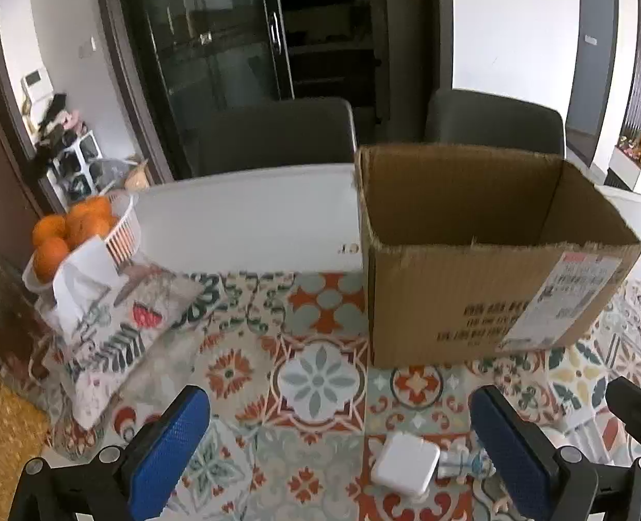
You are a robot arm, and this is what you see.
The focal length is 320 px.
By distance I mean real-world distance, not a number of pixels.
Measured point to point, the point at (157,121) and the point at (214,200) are 1.34 meters apart.
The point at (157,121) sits 1.48 meters from the camera.
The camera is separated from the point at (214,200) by 0.57 meters.
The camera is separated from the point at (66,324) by 0.26 meters.
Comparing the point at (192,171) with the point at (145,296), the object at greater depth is the point at (192,171).
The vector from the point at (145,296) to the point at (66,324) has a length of 0.10 meters.
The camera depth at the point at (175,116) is 1.49 meters.
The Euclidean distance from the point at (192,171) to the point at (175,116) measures 0.35 meters.
